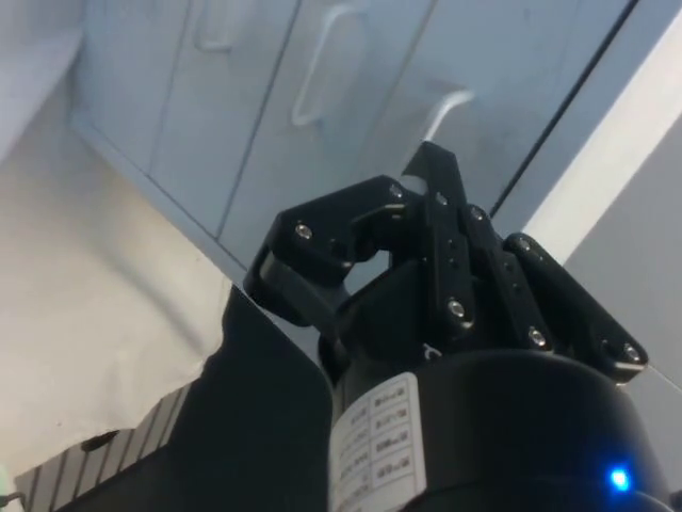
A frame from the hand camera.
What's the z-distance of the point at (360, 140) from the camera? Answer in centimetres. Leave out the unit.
35.4

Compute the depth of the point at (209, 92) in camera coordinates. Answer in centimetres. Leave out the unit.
41.3

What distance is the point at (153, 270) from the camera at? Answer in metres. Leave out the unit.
0.738

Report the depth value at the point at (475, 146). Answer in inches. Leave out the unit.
12.3

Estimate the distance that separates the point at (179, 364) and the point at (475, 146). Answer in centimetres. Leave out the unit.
73.6

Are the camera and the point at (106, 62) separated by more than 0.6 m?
no

